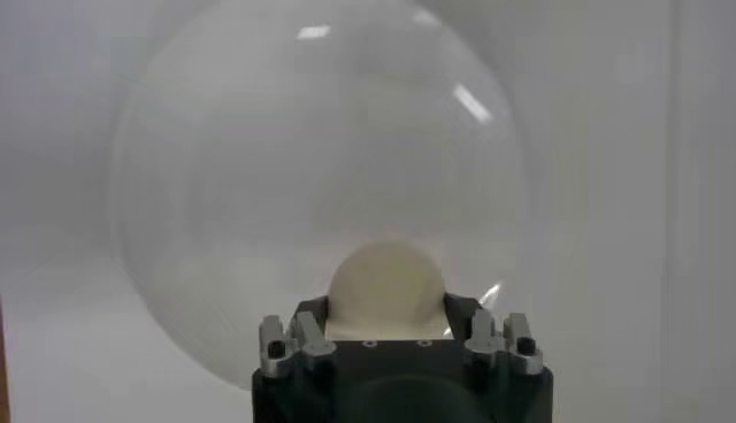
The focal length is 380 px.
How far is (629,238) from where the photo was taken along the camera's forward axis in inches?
15.26

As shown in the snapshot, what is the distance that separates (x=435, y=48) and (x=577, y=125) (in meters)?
0.169

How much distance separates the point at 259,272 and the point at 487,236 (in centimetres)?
19.1

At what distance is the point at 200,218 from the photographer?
0.276 metres

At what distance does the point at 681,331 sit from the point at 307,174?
0.429 m

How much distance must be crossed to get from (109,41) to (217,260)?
169mm

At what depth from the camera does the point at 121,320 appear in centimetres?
27.2

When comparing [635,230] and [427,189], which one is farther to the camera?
[635,230]

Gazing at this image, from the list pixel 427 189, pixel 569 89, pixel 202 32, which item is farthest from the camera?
pixel 569 89

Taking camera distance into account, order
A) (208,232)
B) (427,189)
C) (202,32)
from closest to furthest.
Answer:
(202,32) < (208,232) < (427,189)

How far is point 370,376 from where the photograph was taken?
142 mm

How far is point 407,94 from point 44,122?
25.9 centimetres

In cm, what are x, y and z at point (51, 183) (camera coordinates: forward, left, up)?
(25.6, 21.9, 2.4)

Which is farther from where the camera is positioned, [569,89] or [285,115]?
[569,89]

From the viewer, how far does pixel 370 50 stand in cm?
29.1

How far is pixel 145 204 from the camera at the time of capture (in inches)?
10.12

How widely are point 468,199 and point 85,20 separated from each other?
0.310m

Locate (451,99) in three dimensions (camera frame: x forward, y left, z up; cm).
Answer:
(30.9, -6.6, 9.7)

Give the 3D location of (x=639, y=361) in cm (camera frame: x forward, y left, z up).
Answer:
(40.2, -28.9, -15.3)

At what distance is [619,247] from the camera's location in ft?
1.262

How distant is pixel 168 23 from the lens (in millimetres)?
268

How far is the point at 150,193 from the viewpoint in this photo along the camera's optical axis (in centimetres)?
25.8

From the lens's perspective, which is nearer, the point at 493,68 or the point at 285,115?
the point at 285,115
